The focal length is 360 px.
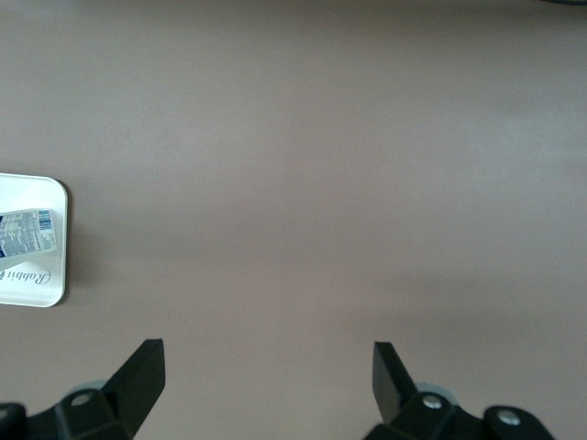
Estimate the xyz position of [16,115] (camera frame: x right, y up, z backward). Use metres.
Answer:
(-0.458, 0.173, -0.576)

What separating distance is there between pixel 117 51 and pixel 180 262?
0.356 metres

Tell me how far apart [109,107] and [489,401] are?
2.666ft

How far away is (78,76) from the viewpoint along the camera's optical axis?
56.9 centimetres

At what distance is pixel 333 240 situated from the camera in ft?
1.934

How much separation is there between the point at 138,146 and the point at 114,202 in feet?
0.335

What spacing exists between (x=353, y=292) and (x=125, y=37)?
55.8cm

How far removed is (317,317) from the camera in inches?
23.68

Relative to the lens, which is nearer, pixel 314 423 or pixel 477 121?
pixel 477 121

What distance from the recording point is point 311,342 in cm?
60.5

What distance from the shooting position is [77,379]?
2.022 feet

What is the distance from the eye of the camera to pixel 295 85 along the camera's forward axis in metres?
0.568

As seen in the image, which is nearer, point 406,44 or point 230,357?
point 406,44

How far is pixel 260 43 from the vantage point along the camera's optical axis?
0.562 meters

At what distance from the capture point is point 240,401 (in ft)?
2.023

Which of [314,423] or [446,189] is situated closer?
[446,189]

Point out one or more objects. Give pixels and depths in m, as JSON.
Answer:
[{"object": "milk", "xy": [25, 235], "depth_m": 0.534}]

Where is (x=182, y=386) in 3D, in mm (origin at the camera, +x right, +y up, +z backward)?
(-198, -288, -615)
